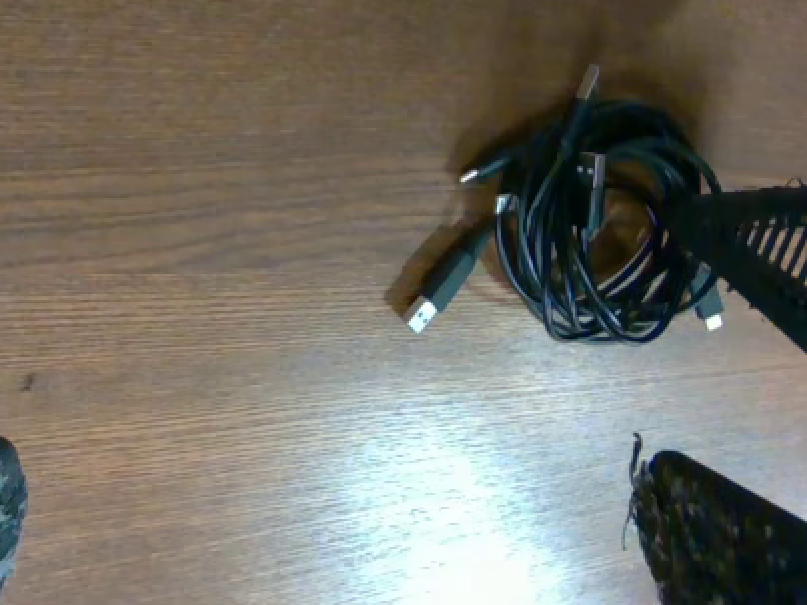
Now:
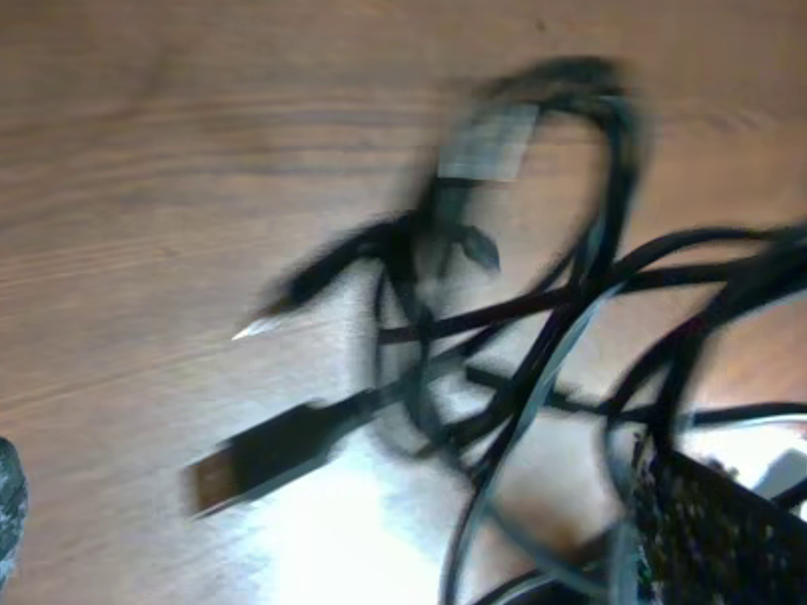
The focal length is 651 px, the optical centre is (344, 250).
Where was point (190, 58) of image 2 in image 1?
[459, 123]
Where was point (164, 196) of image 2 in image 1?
[417, 249]
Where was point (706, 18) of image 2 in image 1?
out of view
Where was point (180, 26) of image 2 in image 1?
[455, 94]
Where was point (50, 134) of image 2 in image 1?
[332, 183]
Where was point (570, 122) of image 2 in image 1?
out of view
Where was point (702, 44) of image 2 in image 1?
out of view
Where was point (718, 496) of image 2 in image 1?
on the gripper
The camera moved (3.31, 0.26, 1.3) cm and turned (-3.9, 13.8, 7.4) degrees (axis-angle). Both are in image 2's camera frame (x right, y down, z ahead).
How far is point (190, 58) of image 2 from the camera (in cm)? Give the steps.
Same point in image 1: (459, 123)
Lens distortion: small
Corrected for the turn = (459, 123) rotated by (3.9, -13.8, -7.4) degrees = (282, 74)
Disparity in x = 282 − 190 = 92 px
Pixels from centre = 282 − 344 = -62 px
Depth = (focal length × move right − pixels from centre × move ahead) ÷ disparity = (651 × 3.31 − (-62) × 1.3) ÷ 92 = (2154.81 − (-80.6)) ÷ 92 = 2235.41 ÷ 92 = 24.3 cm
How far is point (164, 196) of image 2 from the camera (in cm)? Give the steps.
Same point in image 1: (417, 249)
Lens distortion: small
Corrected for the turn = (417, 249) rotated by (3.9, -13.8, -7.4) degrees = (256, 205)
Disparity in x = 256 − 164 = 92 px
Pixels from centre = 256 − 344 = -88 px
Depth = (focal length × move right − pixels from centre × move ahead) ÷ disparity = (651 × 3.31 − (-88) × 1.3) ÷ 92 = (2154.81 − (-114.4)) ÷ 92 = 2269.21 ÷ 92 = 24.7 cm
